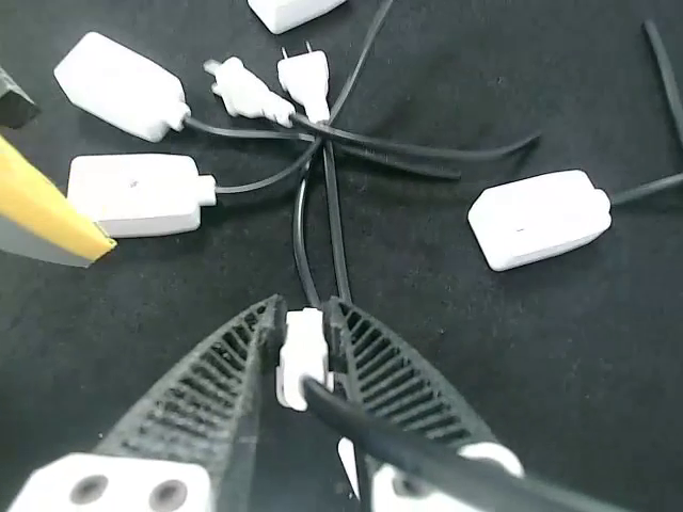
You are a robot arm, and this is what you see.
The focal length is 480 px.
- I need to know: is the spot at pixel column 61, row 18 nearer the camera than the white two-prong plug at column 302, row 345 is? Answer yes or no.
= no
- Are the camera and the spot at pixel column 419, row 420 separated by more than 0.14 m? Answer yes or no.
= no
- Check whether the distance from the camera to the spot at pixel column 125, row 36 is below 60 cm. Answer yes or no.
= yes
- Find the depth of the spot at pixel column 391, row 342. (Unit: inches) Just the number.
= 4.4
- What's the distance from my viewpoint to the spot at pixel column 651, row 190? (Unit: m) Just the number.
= 0.210
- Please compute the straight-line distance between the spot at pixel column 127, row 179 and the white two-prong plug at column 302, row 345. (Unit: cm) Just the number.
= 11.8
